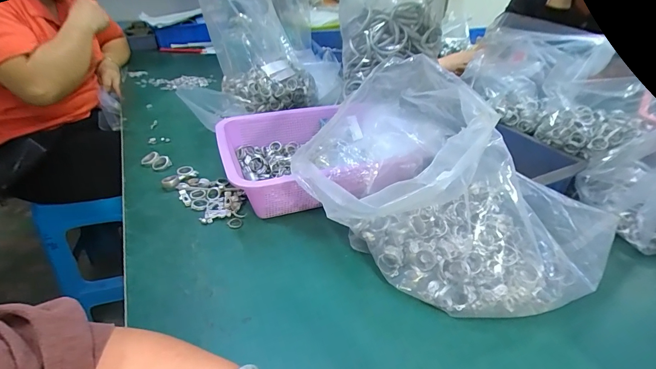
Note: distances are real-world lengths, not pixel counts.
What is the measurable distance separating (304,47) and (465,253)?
91.0 centimetres

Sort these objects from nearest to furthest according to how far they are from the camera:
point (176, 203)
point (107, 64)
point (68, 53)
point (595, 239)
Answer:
point (595, 239) → point (176, 203) → point (68, 53) → point (107, 64)

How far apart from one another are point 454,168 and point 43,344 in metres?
0.312

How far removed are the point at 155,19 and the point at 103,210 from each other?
777 millimetres

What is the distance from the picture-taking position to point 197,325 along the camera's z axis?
337 mm

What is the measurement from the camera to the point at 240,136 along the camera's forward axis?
0.556 metres

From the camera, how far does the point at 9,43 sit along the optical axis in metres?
0.639

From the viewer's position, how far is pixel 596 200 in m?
0.482

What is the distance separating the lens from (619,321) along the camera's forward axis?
35.1 centimetres

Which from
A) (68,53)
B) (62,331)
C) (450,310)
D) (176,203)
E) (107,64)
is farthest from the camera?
(107,64)

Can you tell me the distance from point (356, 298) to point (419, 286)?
70 millimetres

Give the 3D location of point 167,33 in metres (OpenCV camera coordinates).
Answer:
(-0.508, -0.476, 1.065)

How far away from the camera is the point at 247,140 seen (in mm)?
564

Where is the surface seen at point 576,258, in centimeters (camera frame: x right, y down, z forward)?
(28.1, 8.3, 38.0)

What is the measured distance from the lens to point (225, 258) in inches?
15.98

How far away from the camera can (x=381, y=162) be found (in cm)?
44.2

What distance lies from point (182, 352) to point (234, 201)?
10.36 inches

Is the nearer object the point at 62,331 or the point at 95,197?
the point at 62,331

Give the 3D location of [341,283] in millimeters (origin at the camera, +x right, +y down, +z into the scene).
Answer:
(16, 112, 380)

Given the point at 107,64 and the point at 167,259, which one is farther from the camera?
the point at 107,64

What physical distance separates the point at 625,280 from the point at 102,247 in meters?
1.307

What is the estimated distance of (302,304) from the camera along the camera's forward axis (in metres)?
0.359

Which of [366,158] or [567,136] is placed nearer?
[366,158]
